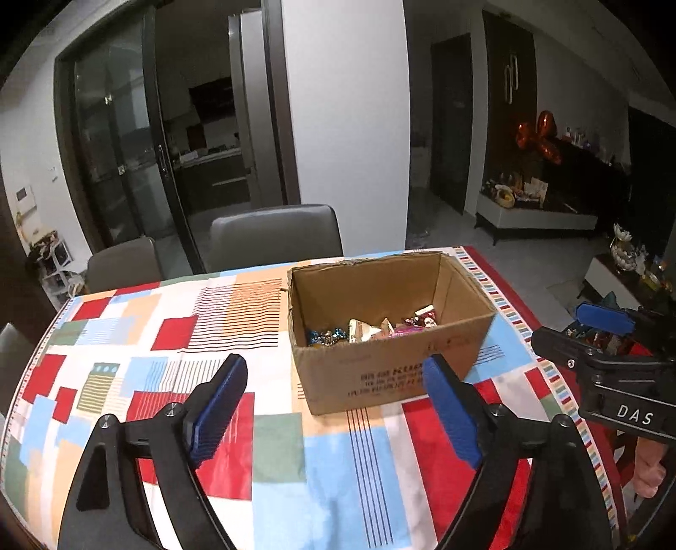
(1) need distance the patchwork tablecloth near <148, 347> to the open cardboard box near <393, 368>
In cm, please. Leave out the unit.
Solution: 49.2
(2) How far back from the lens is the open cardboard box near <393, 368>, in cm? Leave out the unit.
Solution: 27.7
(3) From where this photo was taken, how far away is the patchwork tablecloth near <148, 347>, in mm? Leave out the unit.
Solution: 440
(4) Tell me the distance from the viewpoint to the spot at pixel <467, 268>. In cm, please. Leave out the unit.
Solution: 58.5
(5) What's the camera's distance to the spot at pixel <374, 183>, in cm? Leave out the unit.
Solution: 129.5
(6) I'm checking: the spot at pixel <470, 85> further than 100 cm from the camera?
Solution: yes
